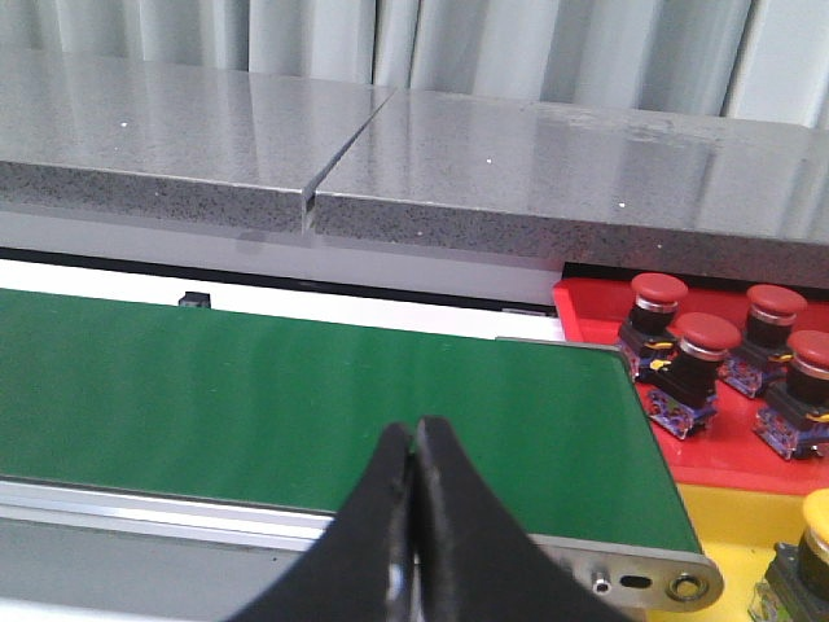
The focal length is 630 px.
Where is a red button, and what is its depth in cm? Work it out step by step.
Pixel: (657, 288)
Edge pixels: (632, 287), (687, 287)
Span in pixels = 687 − 632 = 55 px
Real span ≈ 3.6 cm
Depth = focal length × real span / span in pixels = 630 × 3.6 / 55 = 41.2 cm
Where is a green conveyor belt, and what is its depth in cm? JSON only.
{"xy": [171, 401], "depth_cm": 29.8}
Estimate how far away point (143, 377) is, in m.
0.313
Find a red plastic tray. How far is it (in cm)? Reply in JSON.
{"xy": [727, 456], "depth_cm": 38.6}
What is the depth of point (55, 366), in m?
0.317
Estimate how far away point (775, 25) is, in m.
0.883
